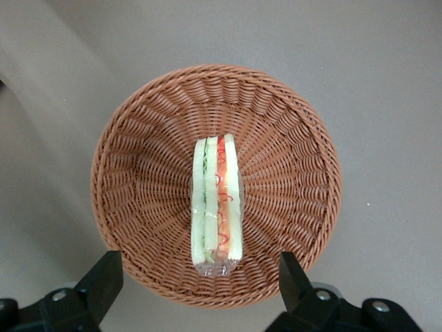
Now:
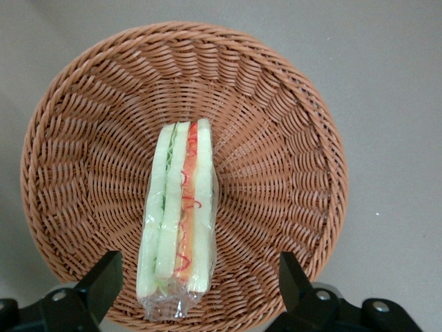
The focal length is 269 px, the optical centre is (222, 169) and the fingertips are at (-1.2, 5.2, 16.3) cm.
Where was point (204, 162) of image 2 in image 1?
[232, 167]
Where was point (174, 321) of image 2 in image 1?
[208, 294]
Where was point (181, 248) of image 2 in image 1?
[222, 229]
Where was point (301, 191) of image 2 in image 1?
[305, 188]
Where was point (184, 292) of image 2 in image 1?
[226, 259]
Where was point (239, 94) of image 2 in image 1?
[254, 113]
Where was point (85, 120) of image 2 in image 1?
[135, 138]
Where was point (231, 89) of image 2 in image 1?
[248, 110]
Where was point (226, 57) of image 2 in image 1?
[245, 88]
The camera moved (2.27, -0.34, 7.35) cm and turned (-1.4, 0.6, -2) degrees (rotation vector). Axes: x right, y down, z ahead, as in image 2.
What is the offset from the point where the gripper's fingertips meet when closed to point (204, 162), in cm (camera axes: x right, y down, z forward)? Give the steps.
Same point in image 1: (232, 167)
Lens distortion: small
Without the rotation = (232, 167) rotated by (1.4, -0.6, 2) degrees = (229, 161)
Parallax in x = 229 - 204 = 25 px
Pixels from centre = 229 - 222 = 7 px
Depth = (focal length * move right - pixels from centre * move ahead) / parallax = (269 * 2.27 - 7 * 7.35) / 25 = (610.63 - 51.45) / 25 = 559.18 / 25 = 22.4 cm
Right of the camera = (x - centre x) * depth / focal length = (204 - 222) * 22.4 / 269 = -1.5 cm
Down from the camera = (y - centre y) * depth / focal length = (162 - 169) * 22.4 / 269 = -0.6 cm
From the fingertips = (right, down, depth) - fingertips = (-1.5, -0.6, 22.4) - (-1.2, 5.2, 16.3) = (-0.3, -5.8, 6.1) cm
Between the fingers? no
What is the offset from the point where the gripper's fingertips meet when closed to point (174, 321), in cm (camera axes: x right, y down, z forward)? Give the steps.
Same point in image 1: (208, 294)
Lens distortion: small
Without the rotation = (208, 294) rotated by (1.4, -0.6, 2) degrees = (201, 286)
Parallax in y = 286 - 321 = -35 px
Pixels from centre = 286 - 169 = 117 px
Depth = (focal length * move down - pixels from centre * move ahead) / parallax = (269 * (-0.34) - 117 * 7.35) / (-35) = (-91.46 - 859.95) / (-35) = -951.41 / (-35) = 27.2 cm
Right of the camera = (x - centre x) * depth / focal length = (174 - 222) * 27.2 / 269 = -4.9 cm
Down from the camera = (y - centre y) * depth / focal length = (321 - 169) * 27.2 / 269 = 15.4 cm
From the fingertips = (right, down, depth) - fingertips = (-4.9, 15.4, 27.2) - (-1.2, 5.2, 16.3) = (-3.7, 10.2, 10.9) cm
Between the fingers? no
